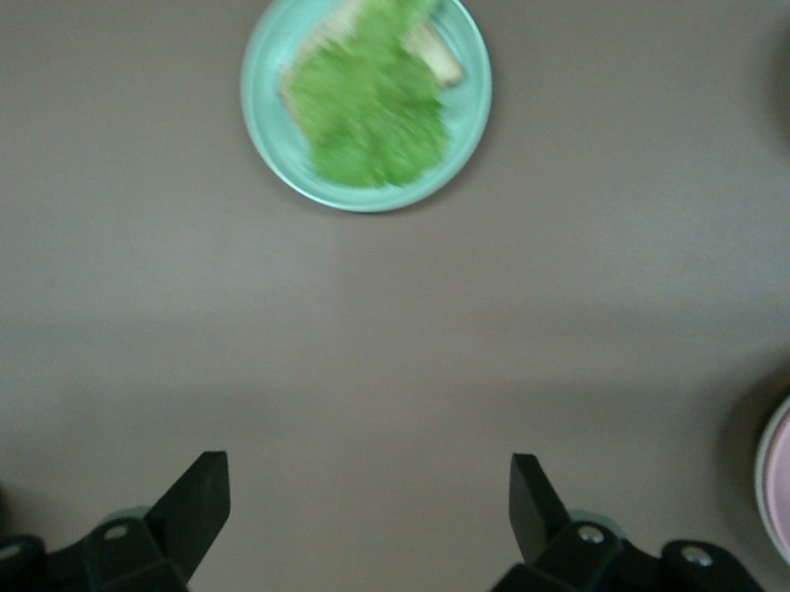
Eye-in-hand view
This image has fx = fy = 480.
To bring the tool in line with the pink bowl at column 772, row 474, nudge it right.
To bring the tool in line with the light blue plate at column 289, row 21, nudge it left.
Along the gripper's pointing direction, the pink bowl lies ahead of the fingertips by 18.1 cm.
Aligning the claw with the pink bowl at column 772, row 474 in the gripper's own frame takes 28.6 cm right and 8.2 cm down.
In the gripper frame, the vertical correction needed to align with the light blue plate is 27.1 cm up.
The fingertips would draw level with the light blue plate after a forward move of 24.8 cm.
